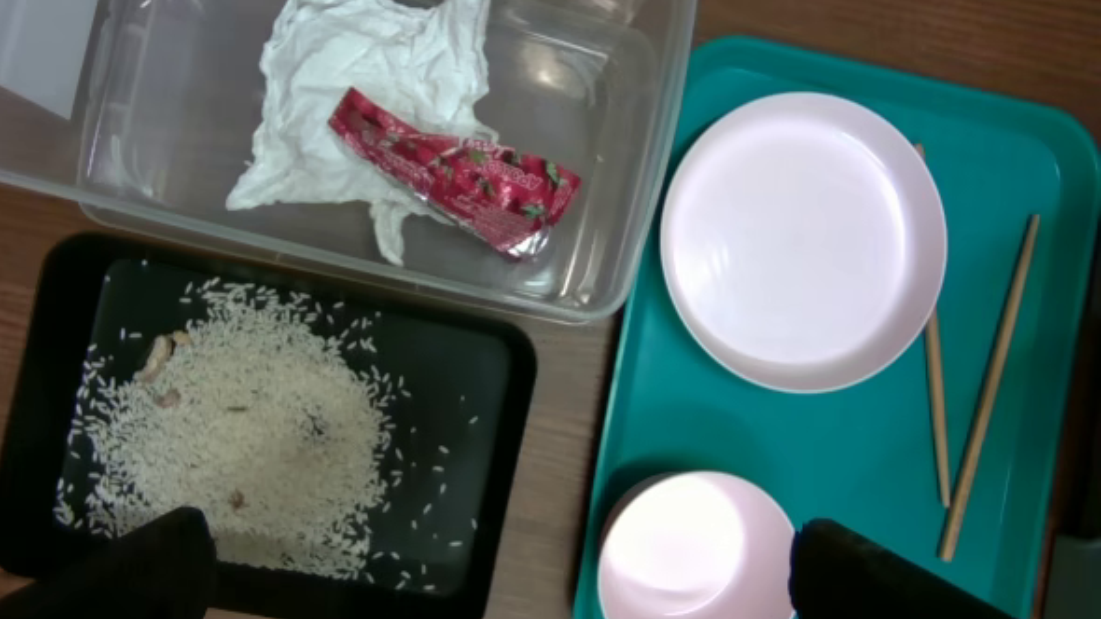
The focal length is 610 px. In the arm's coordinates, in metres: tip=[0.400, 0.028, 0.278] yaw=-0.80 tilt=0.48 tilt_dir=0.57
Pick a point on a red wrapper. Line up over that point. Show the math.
Red wrapper: pixel (501, 189)
Going straight down, the gripper lands at: (455, 388)
Gap right in the image ~ 0.022 m
Gap up in the image ~ 0.115 m
Image right, in the arm's axes = (cos(yaw), sin(yaw)) = (cos(-0.80), sin(-0.80)) = (0.697, -0.717)
Image up, in the arm's axes = (-sin(yaw), cos(yaw)) = (0.717, 0.697)
Move = gap right * image right + gap up * image up = 0.022 * (0.697, -0.717) + 0.115 * (0.717, 0.697) = (0.098, 0.064) m
Goal = tip + move = (0.400, 0.028) + (0.098, 0.064) = (0.498, 0.092) m
Length of the move = sqrt(0.098**2 + 0.064**2) = 0.117 m
Lined up before the move (within 0.02 m)? 0.117 >= 0.02, so no
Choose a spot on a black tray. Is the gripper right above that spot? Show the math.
Black tray: pixel (463, 355)
Going straight down, the gripper lands at: (455, 388)
Gap right in the image ~ 0.005 m
Gap up in the image ~ 0.021 m
Image right, in the arm's axes = (cos(yaw), sin(yaw)) = (cos(-0.80), sin(-0.80)) = (0.697, -0.717)
Image up, in the arm's axes = (-sin(yaw), cos(yaw)) = (0.717, 0.697)
Move = gap right * image right + gap up * image up = 0.005 * (0.697, -0.717) + 0.021 * (0.717, 0.697) = (0.019, 0.011) m
Goal = tip + move = (0.400, 0.028) + (0.019, 0.011) = (0.419, 0.039) m
Length of the move = sqrt(0.019**2 + 0.011**2) = 0.022 m
Lined up (within 0.02 m)? 0.022 >= 0.02, so no
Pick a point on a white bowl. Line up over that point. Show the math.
White bowl: pixel (805, 230)
Going straight down, the gripper lands at: (455, 388)
Gap right in the image ~ 0.224 m
Gap up in the image ~ 0.104 m
Image right, in the arm's axes = (cos(yaw), sin(yaw)) = (cos(-0.80), sin(-0.80)) = (0.697, -0.717)
Image up, in the arm's axes = (-sin(yaw), cos(yaw)) = (0.717, 0.697)
Move = gap right * image right + gap up * image up = 0.224 * (0.697, -0.717) + 0.104 * (0.717, 0.697) = (0.231, -0.088) m
Goal = tip + move = (0.400, 0.028) + (0.231, -0.088) = (0.631, -0.060) m
Length of the move = sqrt(0.231**2 + (-0.088)**2) = 0.247 m
Lined up before the move (within 0.02 m)? 0.247 >= 0.02, so no
